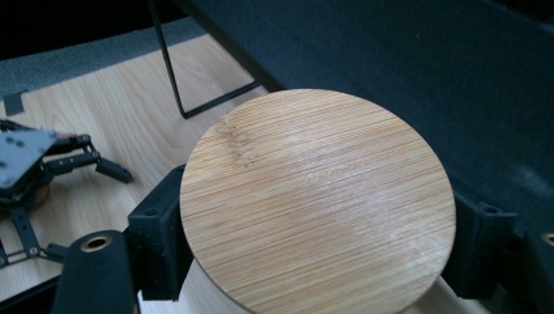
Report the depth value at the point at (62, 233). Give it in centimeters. 30 cm.
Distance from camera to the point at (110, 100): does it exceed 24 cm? Yes.
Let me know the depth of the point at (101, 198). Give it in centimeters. 32 cm.
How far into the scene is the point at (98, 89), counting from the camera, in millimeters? 412 mm.
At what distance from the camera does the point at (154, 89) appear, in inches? 17 in.
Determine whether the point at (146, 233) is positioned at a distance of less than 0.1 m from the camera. Yes.
